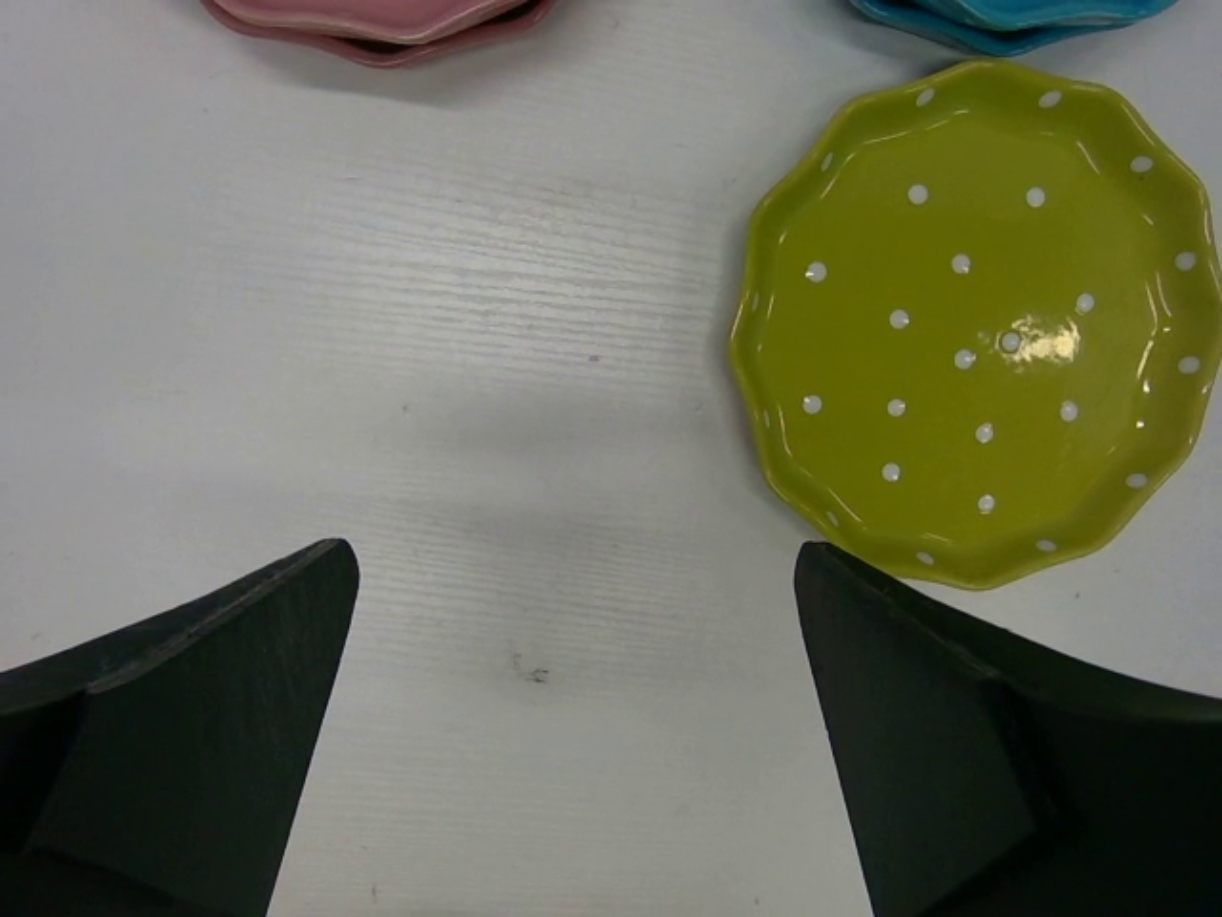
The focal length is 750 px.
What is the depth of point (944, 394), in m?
0.291
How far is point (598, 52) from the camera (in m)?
0.273
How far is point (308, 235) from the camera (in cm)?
27.4
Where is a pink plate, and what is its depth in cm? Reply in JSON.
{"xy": [384, 56], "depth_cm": 24.7}
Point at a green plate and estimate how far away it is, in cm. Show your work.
Pixel: (978, 342)
Edges: (934, 579), (1025, 70)
Apparent size = √((1025 − 934)² + (579 − 70)²) = 517 px
Real size ≈ 18.9 cm
Depth = focal length × real size ÷ apparent size = 750 × 18.9 ÷ 517 = 27.4 cm
